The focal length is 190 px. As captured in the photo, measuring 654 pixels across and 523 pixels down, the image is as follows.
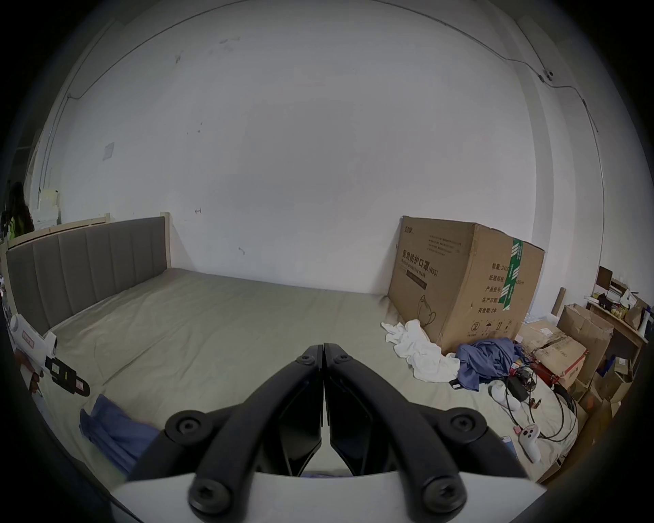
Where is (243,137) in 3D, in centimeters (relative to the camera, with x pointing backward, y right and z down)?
(-92.5, -49.3, -73.4)

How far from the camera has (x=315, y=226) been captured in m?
1.067

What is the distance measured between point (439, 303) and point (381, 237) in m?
0.561

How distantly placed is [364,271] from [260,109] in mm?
1182

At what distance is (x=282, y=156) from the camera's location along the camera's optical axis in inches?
37.98

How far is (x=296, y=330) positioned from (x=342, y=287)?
523 millimetres

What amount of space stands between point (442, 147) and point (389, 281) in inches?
36.76

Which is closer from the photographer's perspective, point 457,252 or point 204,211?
point 457,252

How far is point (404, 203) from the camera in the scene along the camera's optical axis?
103.9 centimetres

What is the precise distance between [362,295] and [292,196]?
68.8 cm

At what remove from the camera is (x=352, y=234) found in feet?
3.547

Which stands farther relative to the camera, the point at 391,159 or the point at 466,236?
the point at 391,159

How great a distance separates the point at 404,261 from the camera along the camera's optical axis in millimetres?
974

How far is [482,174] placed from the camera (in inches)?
38.05

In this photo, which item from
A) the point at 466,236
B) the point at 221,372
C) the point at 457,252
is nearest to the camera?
the point at 221,372

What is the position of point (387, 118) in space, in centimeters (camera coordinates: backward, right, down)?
(-90.6, 35.7, -85.0)

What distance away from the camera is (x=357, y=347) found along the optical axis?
630 mm

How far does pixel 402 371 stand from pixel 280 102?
1431 millimetres

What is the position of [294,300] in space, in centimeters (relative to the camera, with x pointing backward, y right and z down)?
(-93.1, -16.0, 18.8)

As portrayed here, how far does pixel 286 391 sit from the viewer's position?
0.061 metres

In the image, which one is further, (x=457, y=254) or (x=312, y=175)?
(x=312, y=175)

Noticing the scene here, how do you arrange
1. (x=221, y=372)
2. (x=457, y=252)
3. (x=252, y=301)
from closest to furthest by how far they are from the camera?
(x=221, y=372) < (x=457, y=252) < (x=252, y=301)

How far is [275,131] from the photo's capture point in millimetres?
924
